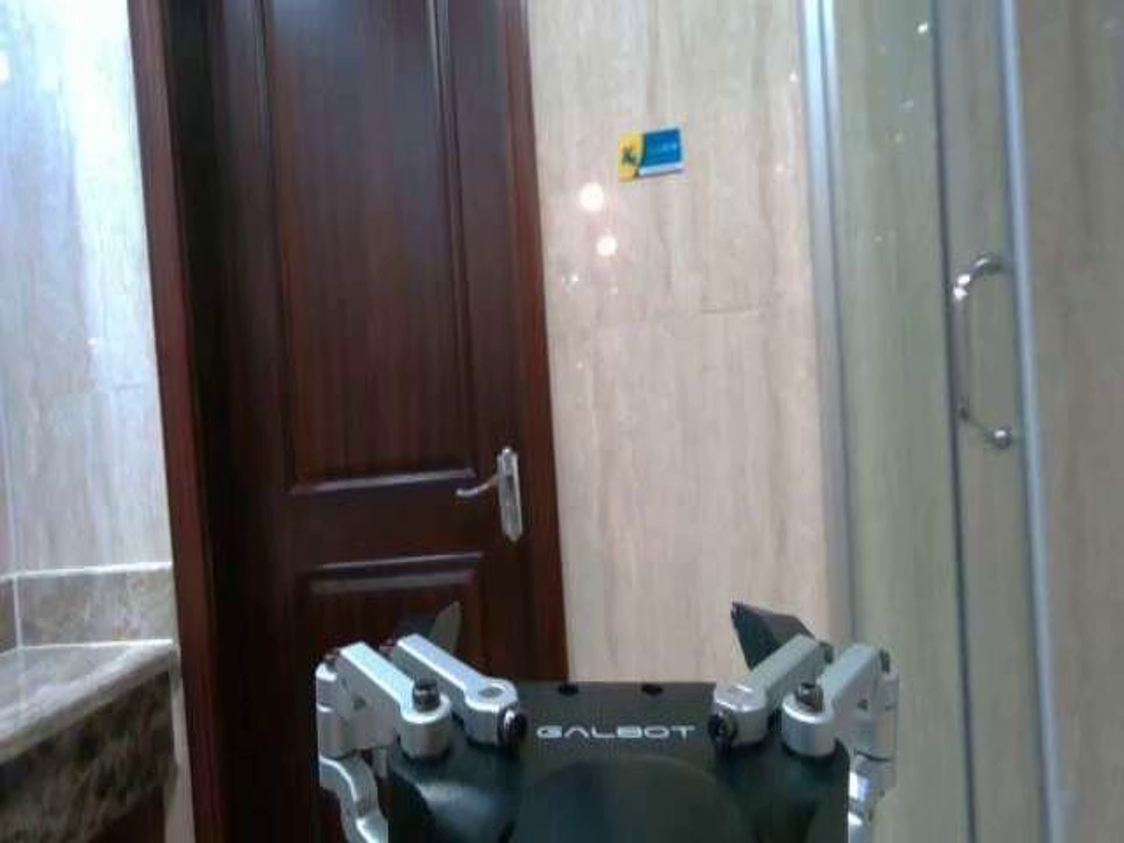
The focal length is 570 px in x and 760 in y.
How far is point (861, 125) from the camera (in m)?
1.047
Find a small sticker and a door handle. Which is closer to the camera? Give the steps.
Small sticker: at (650, 153), depth: about 112.8 cm
Door handle: at (504, 478), depth: about 126.6 cm
Comparison: 112.8 < 126.6
Closer: small sticker
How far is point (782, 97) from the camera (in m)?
1.102
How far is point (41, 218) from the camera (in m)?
1.259
